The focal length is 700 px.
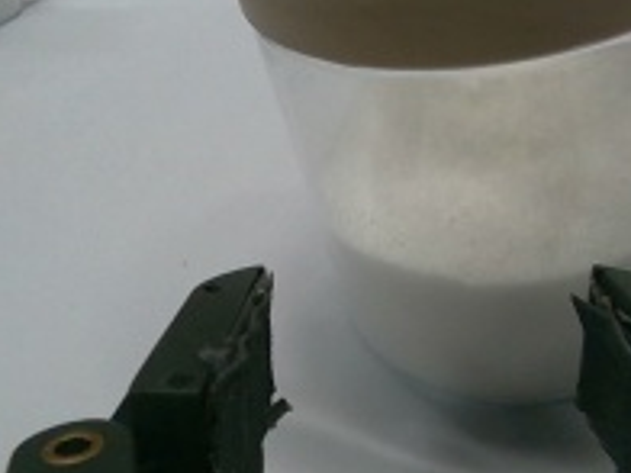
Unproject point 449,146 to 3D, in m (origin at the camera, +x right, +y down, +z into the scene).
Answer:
(0.019, -0.013, 0.099)

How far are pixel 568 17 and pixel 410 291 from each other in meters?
0.058

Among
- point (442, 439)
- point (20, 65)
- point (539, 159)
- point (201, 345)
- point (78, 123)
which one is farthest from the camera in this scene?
point (20, 65)

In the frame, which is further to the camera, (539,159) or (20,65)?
(20,65)

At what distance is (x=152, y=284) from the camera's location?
0.627ft

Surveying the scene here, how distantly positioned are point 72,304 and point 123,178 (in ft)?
0.182

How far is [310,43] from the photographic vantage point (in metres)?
0.093

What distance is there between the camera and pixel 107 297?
192mm

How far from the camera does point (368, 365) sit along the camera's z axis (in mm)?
152

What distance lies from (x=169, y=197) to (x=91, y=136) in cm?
5.9

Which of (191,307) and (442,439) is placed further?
(442,439)

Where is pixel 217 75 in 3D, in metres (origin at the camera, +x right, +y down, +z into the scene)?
(-0.036, -0.061, 0.273)

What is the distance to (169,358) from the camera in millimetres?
76

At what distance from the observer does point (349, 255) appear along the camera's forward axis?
0.134 m

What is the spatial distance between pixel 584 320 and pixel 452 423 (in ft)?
0.174

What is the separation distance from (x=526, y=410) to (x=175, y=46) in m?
0.225

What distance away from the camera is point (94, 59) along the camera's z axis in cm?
30.9

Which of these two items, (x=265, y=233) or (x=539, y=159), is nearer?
(x=539, y=159)

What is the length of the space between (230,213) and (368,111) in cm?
11.0

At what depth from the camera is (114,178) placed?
236 mm

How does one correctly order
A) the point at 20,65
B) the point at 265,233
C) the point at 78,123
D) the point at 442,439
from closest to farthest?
1. the point at 442,439
2. the point at 265,233
3. the point at 78,123
4. the point at 20,65

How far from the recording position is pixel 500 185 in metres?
0.102

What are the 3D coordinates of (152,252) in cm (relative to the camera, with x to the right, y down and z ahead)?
(-4.5, 0.5, 20.1)
